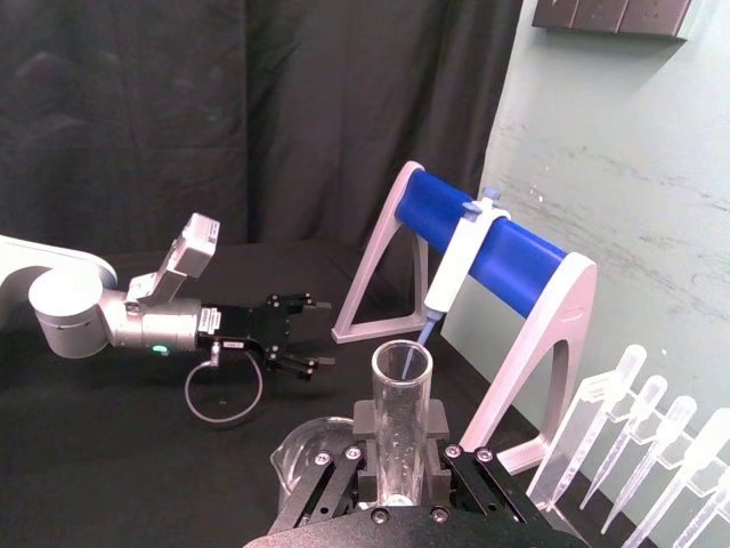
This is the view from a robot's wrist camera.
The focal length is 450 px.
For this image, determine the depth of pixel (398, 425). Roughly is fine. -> 5 in
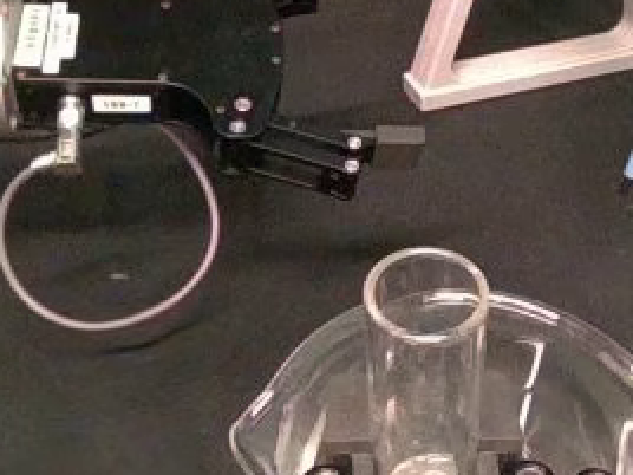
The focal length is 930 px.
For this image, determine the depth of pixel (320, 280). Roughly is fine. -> 16 in
